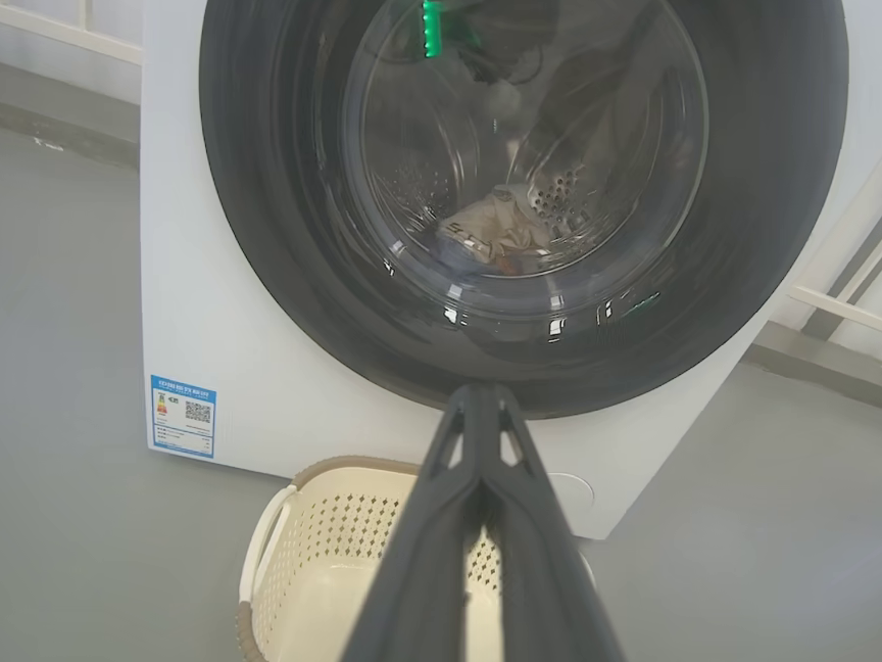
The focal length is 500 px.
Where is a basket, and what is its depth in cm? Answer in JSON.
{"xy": [321, 533], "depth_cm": 53.7}
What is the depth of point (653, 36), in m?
0.367
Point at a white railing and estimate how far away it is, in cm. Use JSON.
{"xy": [3, 15], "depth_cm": 99.6}
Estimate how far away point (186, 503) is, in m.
0.555
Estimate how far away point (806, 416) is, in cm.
134.5
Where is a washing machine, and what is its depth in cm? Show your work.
Location: (389, 252)
Edges: (141, 245), (810, 245)
Span in the image = 810 − 141 = 669 px
Physical span ≈ 58.1 cm
Distance from the camera = focal length × physical span ÷ span in the image = 500 × 58.1 ÷ 669 = 43.4 cm
